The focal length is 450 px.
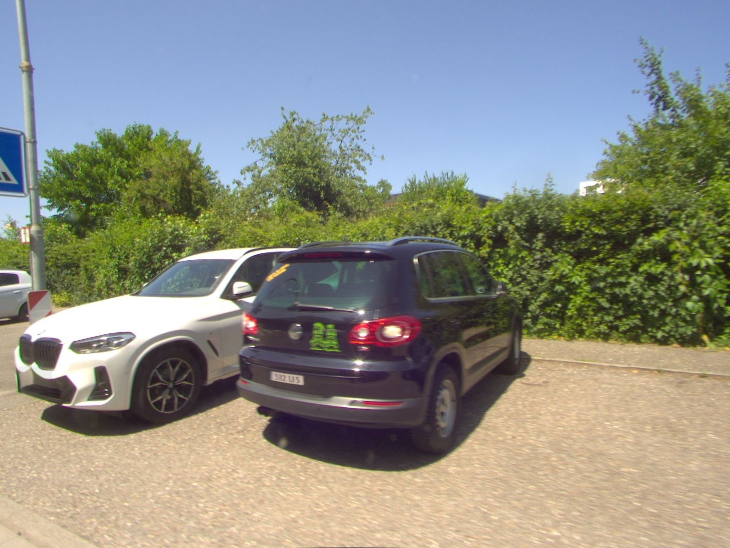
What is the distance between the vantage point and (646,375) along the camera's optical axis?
558 cm

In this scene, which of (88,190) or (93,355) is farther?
(88,190)

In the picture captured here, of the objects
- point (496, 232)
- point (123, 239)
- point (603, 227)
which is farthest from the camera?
point (123, 239)

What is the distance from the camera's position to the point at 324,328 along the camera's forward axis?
3156 millimetres

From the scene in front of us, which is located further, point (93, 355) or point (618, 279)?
point (618, 279)

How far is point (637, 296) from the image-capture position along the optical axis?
22.6ft

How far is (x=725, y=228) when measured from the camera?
669cm

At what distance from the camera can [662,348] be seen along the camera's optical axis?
6738 millimetres

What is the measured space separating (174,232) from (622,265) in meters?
10.7

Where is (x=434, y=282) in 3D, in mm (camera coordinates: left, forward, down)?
(-559, 3686, 72)

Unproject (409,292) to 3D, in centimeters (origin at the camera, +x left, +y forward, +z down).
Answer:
(-32, 328, 13)

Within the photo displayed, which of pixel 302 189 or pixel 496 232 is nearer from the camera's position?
pixel 496 232

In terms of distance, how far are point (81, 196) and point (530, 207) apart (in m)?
26.4

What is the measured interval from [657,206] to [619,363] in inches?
95.1

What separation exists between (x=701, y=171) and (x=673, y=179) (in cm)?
131

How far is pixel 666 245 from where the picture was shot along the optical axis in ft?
21.8

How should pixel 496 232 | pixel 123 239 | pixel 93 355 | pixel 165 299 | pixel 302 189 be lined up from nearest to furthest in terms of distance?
1. pixel 93 355
2. pixel 165 299
3. pixel 496 232
4. pixel 123 239
5. pixel 302 189

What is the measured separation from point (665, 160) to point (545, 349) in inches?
177

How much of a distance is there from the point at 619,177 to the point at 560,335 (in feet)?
14.6

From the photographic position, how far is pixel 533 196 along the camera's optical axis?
901 centimetres

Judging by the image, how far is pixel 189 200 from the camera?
18.0 meters

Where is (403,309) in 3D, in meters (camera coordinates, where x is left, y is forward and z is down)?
(-0.27, 3.17, 0.24)

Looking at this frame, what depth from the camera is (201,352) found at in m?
4.70
